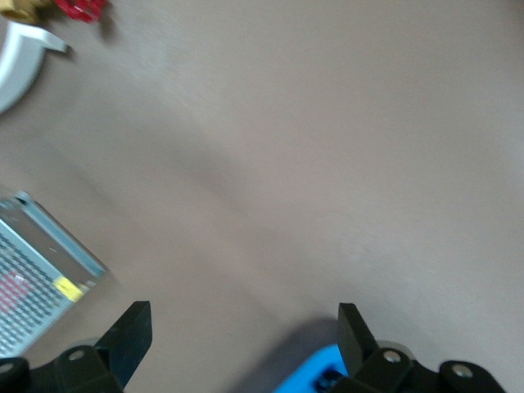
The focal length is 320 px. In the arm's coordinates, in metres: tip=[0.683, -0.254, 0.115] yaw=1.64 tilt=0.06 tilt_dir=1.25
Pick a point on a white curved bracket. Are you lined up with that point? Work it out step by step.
White curved bracket: pixel (26, 44)
Where the gripper would land: (245, 254)
Error right in the picture ≈ -0.160 m
Error up in the picture ≈ 0.173 m
Picture right, in the arm's axes = (cos(yaw), sin(yaw)) = (cos(1.64), sin(1.64)) = (-0.069, 0.998)
Picture up, in the arm's axes = (-sin(yaw), cos(yaw)) = (-0.998, -0.069)
Move = error right × picture right + error up × picture up = -0.160 × (-0.069, 0.998) + 0.173 × (-0.998, -0.069) = (-0.162, -0.172) m
Target = tip + move = (0.683, -0.254) + (-0.162, -0.172) = (0.521, -0.426) m
Length of the move = √((-0.162)² + (-0.172)²) = 0.236 m
Lined up (within 0.02 m)? 0.236 ≥ 0.02, so no
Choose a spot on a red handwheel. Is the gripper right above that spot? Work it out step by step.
Red handwheel: pixel (90, 15)
Where the gripper would land: (245, 254)
Error right in the picture ≈ -0.111 m
Error up in the picture ≈ 0.191 m
Picture right, in the arm's axes = (cos(yaw), sin(yaw)) = (cos(1.64), sin(1.64)) = (-0.069, 0.998)
Picture up, in the arm's axes = (-sin(yaw), cos(yaw)) = (-0.998, -0.069)
Move = error right × picture right + error up × picture up = -0.111 × (-0.069, 0.998) + 0.191 × (-0.998, -0.069) = (-0.183, -0.124) m
Target = tip + move = (0.683, -0.254) + (-0.183, -0.124) = (0.500, -0.378) m
Length of the move = √((-0.183)² + (-0.124)²) = 0.221 m
Lined up (within 0.02 m)? 0.221 ≥ 0.02, so no
